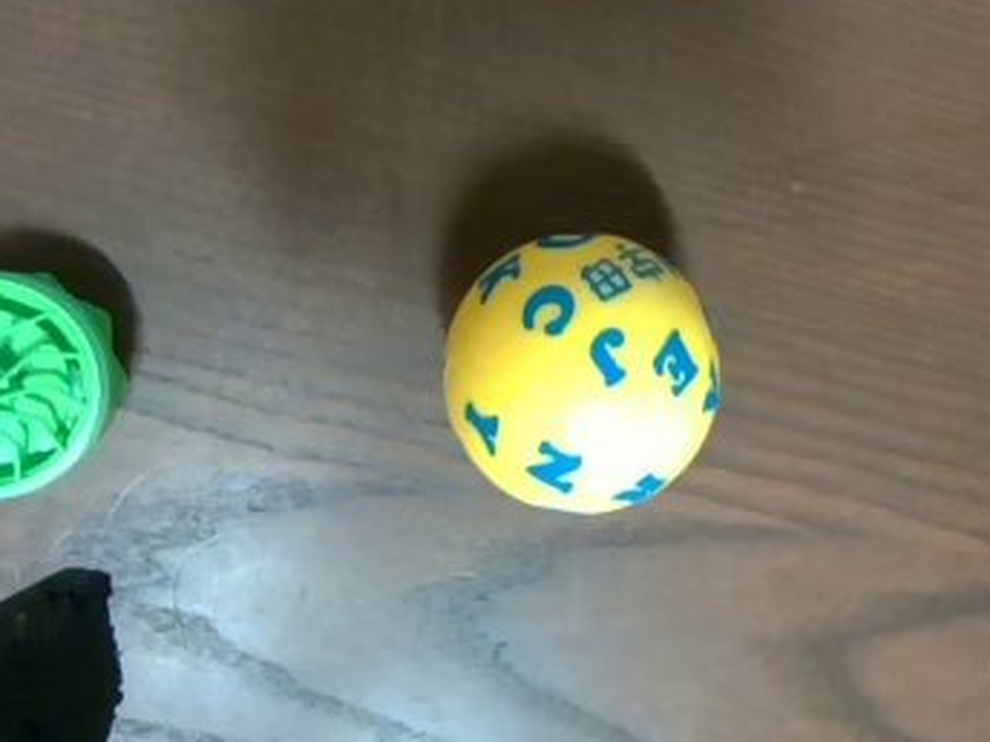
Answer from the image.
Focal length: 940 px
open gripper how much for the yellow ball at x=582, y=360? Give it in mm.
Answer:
The yellow ball at x=582, y=360: about 60 millimetres.
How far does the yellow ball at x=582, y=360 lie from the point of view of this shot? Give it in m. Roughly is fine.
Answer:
0.20 metres from the camera.
